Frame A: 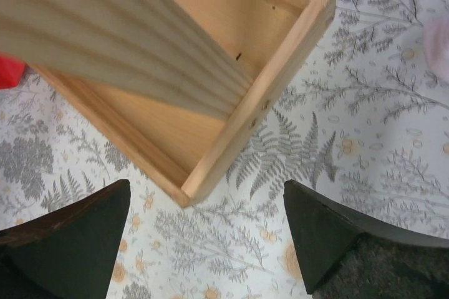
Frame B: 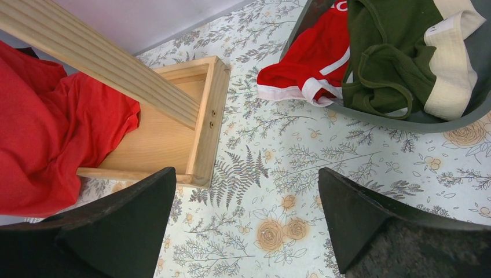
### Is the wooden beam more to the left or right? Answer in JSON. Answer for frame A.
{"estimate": "left"}

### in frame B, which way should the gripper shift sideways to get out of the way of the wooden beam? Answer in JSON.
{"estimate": "right"}

